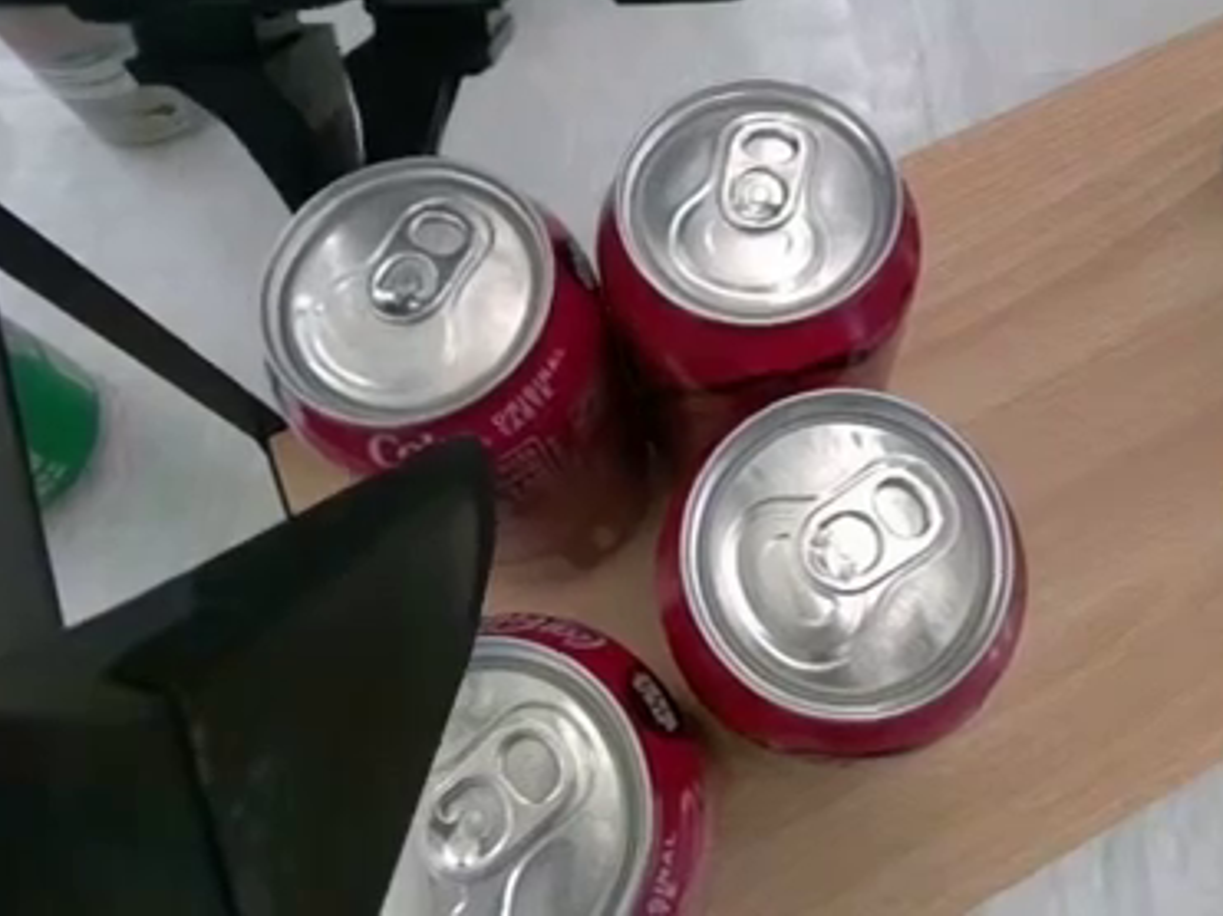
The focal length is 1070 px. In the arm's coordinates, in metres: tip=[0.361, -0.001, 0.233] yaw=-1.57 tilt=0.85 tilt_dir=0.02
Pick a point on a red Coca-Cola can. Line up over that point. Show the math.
Red Coca-Cola can: at (842, 568)
Spot straight below the gripper: (846, 646)
Offset right in the picture ~ 0.000 m
Offset up in the picture ~ 0.013 m
Picture right, in the arm's axes = (cos(yaw), sin(yaw)) = (cos(-1.57), sin(-1.57)) = (0.001, -1.000)
Picture up, in the arm's axes = (-sin(yaw), cos(yaw)) = (1.000, 0.001)
Move = offset right * picture right + offset up * picture up = 0.000 * (0.001, -1.000) + 0.013 * (1.000, 0.001) = (0.013, 0.000) m
Target = tip + move = (0.361, -0.001) + (0.013, 0.000) = (0.374, -0.001) m
Length of the move = sqrt(0.013**2 + 0.000**2) = 0.013 m
Already lined up (within 0.02 m)? 0.013 < 0.02, so yes
